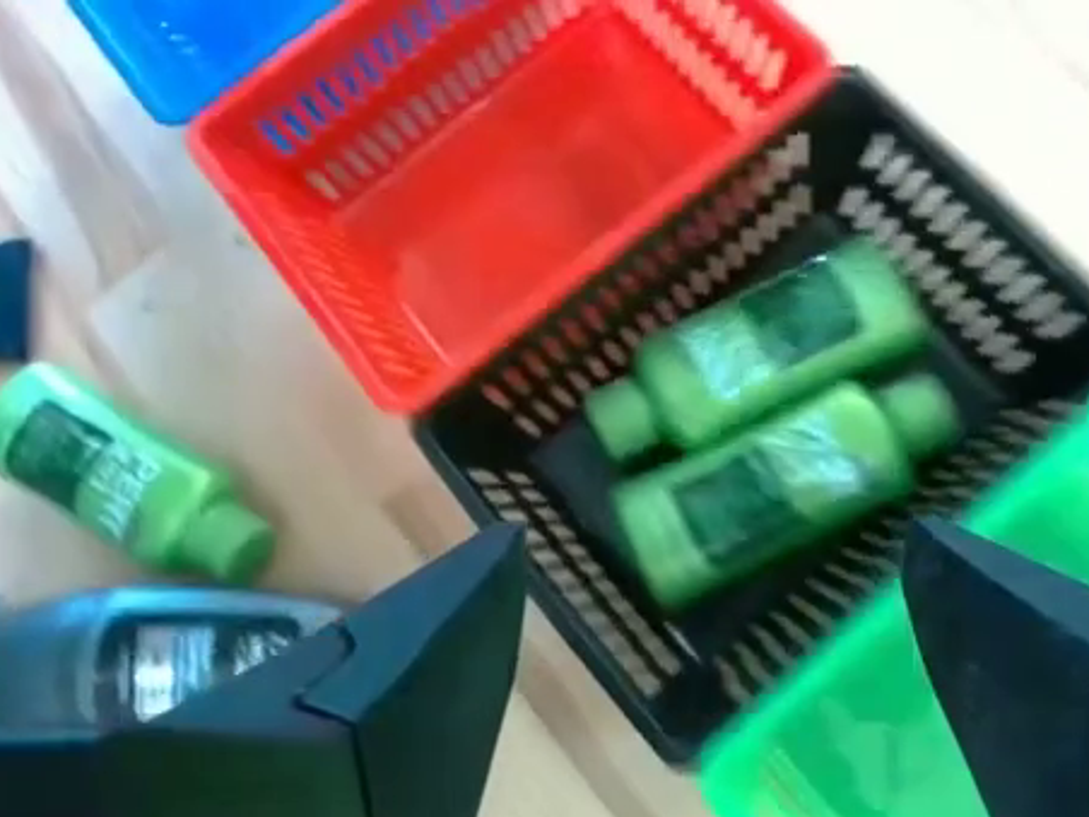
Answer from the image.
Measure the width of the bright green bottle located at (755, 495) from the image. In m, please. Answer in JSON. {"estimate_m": 0.035}
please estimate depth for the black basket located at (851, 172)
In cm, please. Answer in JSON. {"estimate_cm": 23.1}
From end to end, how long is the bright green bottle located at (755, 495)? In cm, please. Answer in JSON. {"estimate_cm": 9.8}
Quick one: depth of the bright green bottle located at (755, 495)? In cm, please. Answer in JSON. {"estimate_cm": 21.5}
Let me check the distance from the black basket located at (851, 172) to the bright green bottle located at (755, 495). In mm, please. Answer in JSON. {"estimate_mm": 100}
